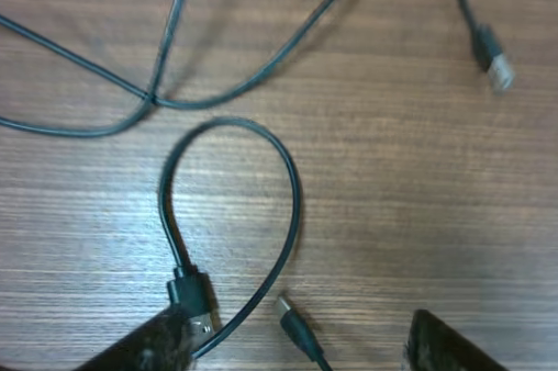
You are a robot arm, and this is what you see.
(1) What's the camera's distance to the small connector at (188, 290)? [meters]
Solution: I'd say 0.148 meters.
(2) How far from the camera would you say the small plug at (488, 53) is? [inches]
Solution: About 6.7 inches.
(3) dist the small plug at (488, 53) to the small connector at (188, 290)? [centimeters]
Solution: 17.6 centimeters
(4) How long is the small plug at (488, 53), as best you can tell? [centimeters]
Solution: 3.3 centimeters.
